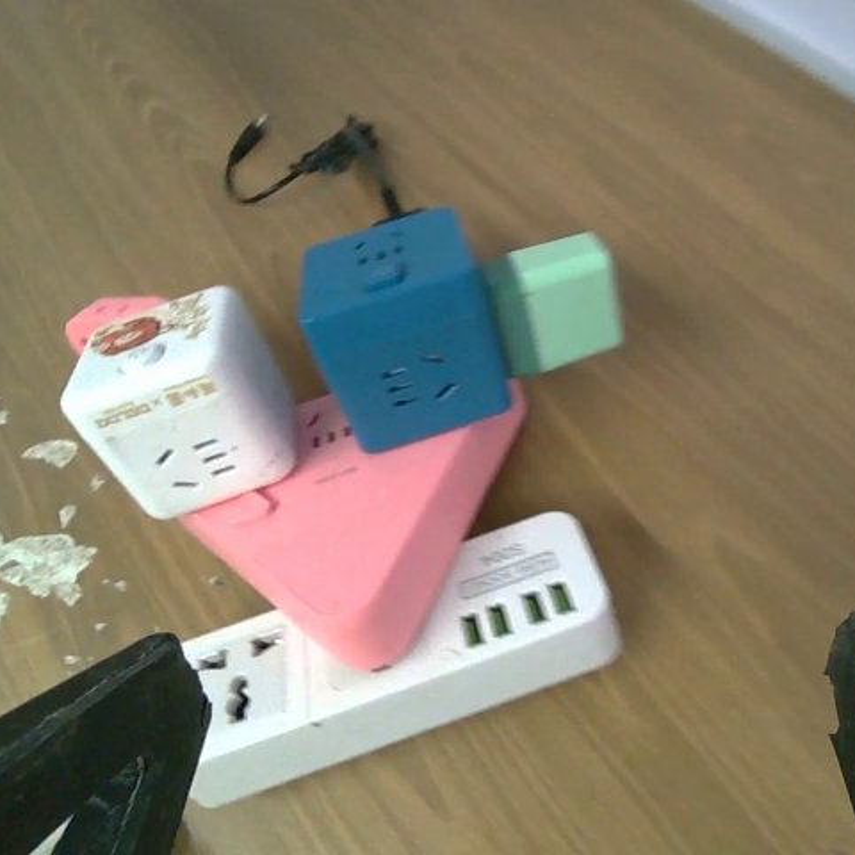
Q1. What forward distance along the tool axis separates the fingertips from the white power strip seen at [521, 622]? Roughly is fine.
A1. 0.11m.

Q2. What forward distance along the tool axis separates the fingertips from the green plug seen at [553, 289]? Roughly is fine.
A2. 0.16m.

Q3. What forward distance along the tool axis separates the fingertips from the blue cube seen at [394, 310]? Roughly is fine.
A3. 0.14m.

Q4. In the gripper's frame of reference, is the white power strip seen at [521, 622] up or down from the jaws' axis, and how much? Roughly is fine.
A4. 0.09m down.

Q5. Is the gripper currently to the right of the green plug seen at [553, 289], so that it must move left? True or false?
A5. False.

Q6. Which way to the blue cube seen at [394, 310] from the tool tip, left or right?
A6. Left.

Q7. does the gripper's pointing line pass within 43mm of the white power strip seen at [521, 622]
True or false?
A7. False.

